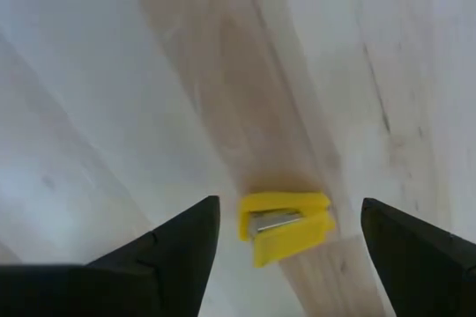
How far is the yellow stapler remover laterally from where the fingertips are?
Left: 0.1 inches
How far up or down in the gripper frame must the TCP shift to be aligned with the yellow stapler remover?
Down: 0.3 inches
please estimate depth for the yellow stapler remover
4.5 inches
